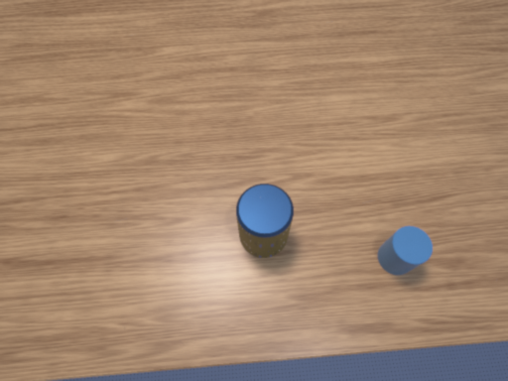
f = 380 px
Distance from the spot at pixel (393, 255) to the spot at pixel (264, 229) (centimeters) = 18.2
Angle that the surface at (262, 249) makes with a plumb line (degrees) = 0
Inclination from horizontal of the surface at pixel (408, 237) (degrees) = 0
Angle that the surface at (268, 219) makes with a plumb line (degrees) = 90
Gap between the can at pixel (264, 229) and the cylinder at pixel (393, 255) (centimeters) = 13.6
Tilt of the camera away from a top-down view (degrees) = 24
